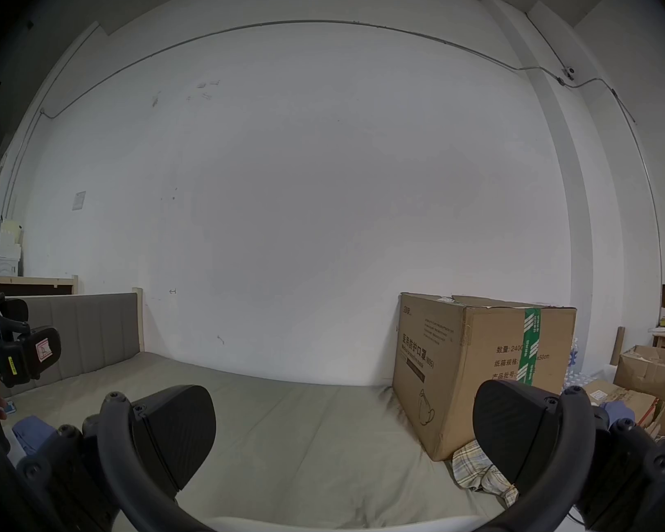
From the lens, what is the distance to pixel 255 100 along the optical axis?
119.6 cm

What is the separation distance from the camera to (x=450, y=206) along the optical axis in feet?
3.768

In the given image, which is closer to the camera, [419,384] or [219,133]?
[419,384]

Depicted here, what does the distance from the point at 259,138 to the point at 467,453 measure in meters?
1.678

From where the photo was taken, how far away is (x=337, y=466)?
0.494 metres

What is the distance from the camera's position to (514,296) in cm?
112.6

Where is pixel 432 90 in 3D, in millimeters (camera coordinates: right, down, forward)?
(654, -1201, 1188)

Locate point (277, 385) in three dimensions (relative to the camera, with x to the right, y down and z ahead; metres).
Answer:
(-0.272, 0.575, 1.013)

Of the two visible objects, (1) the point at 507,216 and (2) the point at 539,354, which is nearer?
(2) the point at 539,354

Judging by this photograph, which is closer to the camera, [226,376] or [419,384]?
[419,384]

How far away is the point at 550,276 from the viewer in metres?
1.130

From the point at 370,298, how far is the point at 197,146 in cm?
137.8

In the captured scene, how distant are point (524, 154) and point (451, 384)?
1677mm

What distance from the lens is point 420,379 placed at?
29.11 inches

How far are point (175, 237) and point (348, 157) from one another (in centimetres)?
107.9

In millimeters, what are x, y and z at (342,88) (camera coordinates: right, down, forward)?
(46, -1122, 1196)

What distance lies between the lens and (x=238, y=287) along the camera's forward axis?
1.134 meters

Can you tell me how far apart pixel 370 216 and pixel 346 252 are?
0.743ft

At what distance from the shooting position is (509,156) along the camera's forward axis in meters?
1.162

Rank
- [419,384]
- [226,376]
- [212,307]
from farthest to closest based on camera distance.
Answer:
[212,307] → [226,376] → [419,384]

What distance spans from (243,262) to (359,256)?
589 millimetres

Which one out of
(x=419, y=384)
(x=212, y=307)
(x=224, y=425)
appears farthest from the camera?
(x=212, y=307)

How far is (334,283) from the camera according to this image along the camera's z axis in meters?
1.134
